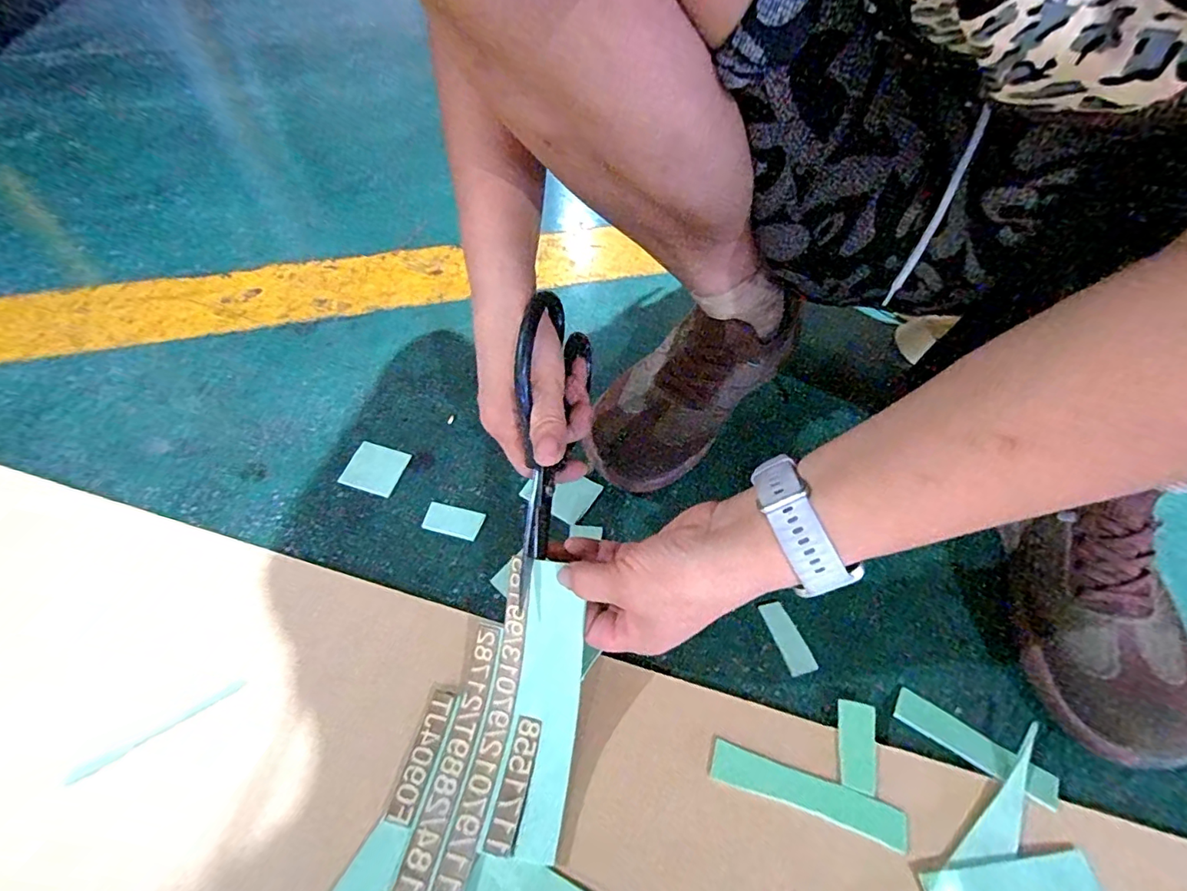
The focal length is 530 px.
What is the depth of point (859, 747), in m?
0.316
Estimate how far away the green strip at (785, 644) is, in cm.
36.5
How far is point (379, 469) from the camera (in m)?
0.441
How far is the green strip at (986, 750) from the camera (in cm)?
32.2
